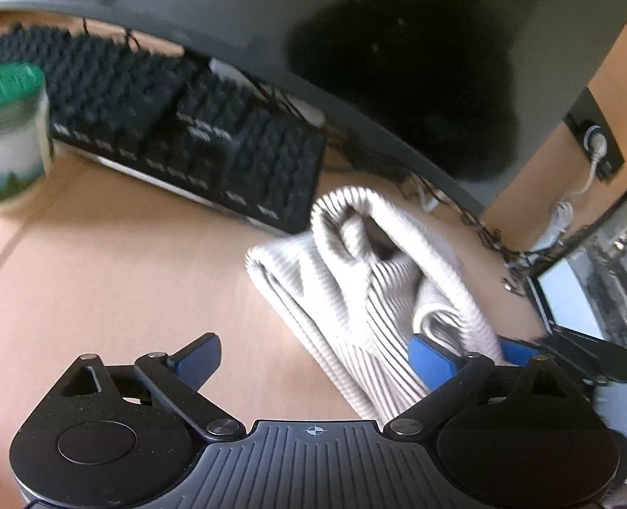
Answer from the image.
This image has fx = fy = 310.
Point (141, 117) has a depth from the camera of 20cm.
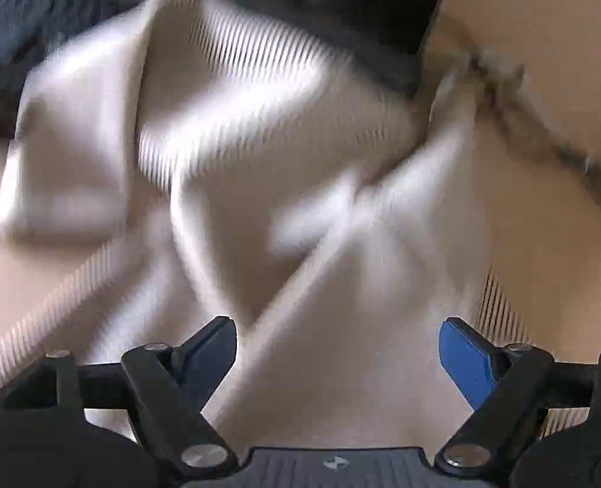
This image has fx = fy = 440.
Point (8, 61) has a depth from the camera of 23cm.
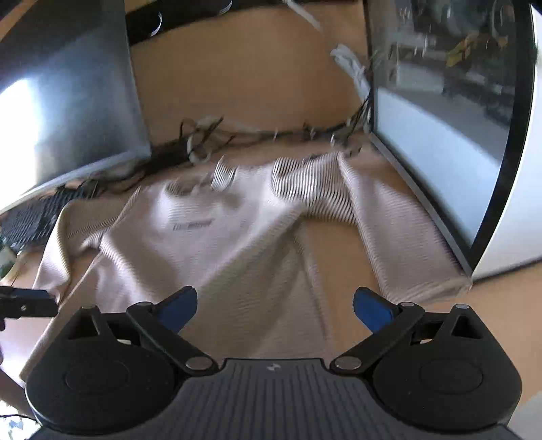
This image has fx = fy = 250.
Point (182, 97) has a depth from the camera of 45cm.
